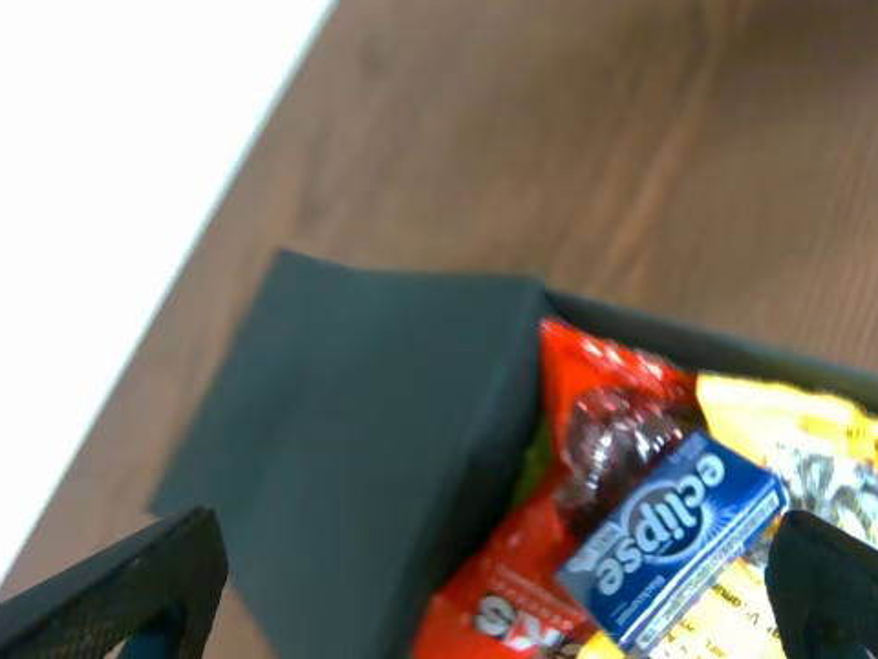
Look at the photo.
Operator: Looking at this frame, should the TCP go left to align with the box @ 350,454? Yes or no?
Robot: Yes.
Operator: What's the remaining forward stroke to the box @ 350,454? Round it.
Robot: 7 in.
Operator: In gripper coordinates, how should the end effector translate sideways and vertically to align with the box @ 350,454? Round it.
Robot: 3 in to the left / 5 in down.
